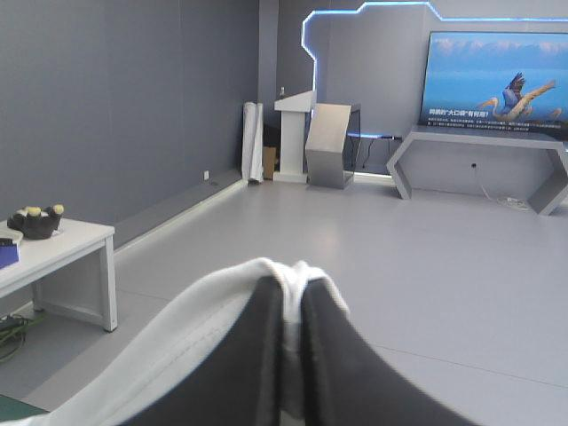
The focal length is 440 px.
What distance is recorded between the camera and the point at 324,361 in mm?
78

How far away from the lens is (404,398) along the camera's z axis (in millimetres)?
66

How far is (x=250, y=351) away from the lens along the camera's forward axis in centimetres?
8.1

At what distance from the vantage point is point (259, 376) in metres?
0.073

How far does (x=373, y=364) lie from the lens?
77 millimetres

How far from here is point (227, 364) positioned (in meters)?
0.077

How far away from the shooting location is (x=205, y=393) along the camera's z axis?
0.068 meters

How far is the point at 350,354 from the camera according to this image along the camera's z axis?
8.0 centimetres

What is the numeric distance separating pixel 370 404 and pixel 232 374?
0.023m

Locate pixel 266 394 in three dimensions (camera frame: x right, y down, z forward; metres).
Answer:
(-0.003, 0.032, 0.069)

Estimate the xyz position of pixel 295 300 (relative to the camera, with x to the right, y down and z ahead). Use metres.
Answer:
(0.003, 0.027, 0.109)

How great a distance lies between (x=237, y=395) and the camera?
67 mm

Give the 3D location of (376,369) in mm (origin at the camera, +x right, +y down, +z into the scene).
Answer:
(16, 30, 76)
